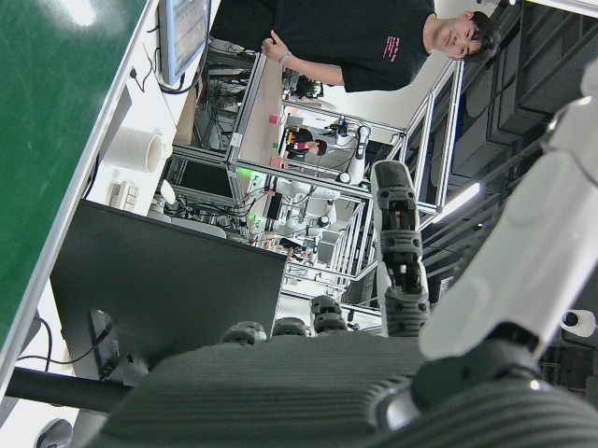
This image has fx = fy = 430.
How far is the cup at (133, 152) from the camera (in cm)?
87.1
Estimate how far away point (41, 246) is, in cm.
24.0
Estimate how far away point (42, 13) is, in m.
0.20
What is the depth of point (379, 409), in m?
0.09
